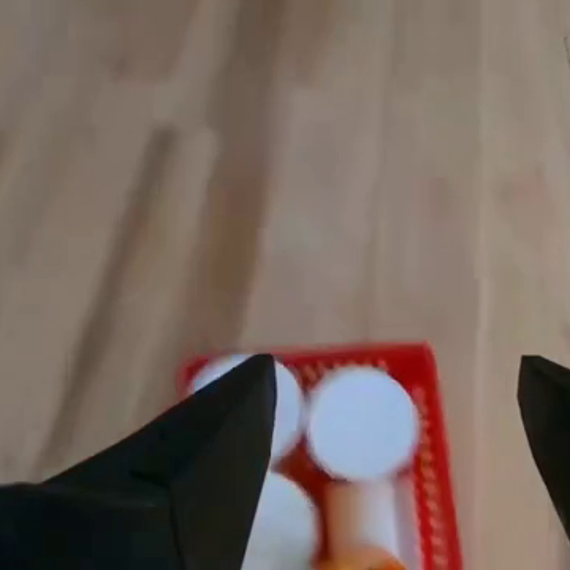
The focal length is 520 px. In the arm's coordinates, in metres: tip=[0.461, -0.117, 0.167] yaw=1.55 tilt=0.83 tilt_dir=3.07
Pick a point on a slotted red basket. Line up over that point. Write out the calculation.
Slotted red basket: pixel (404, 361)
Spot straight below the gripper: (366, 453)
Error right in the picture ≈ 0.018 m
Error up in the picture ≈ 0.042 m
Picture right, in the arm's axes = (cos(yaw), sin(yaw)) = (cos(1.55), sin(1.55)) = (0.021, 1.000)
Picture up, in the arm's axes = (-sin(yaw), cos(yaw)) = (-1.000, 0.021)
Move = error right · picture right + error up · picture up = 0.018 · (0.021, 1.000) + 0.042 · (-1.000, 0.021) = (-0.042, 0.019) m
New position = tip + move = (0.461, -0.117) + (-0.042, 0.019) = (0.419, -0.098) m
Distance to move = √((-0.042)² + 0.019²) = 0.046 m
Lined up already (within 0.02 m)? 0.046 ≥ 0.02, so no
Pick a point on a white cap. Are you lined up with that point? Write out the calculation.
White cap: pixel (363, 417)
Spot straight below the gripper: (366, 453)
Error right in the picture ≈ -0.001 m
Error up in the picture ≈ 0.015 m
Picture right, in the arm's axes = (cos(yaw), sin(yaw)) = (cos(1.55), sin(1.55)) = (0.021, 1.000)
Picture up, in the arm's axes = (-sin(yaw), cos(yaw)) = (-1.000, 0.021)
Move = error right · picture right + error up · picture up = -0.001 · (0.021, 1.000) + 0.015 · (-1.000, 0.021) = (-0.015, -0.001) m
New position = tip + move = (0.461, -0.117) + (-0.015, -0.001) = (0.446, -0.118) m
Distance to move = √((-0.015)² + (-0.001)²) = 0.015 m
Lined up (within 0.02 m)? 0.015 < 0.02, so yes
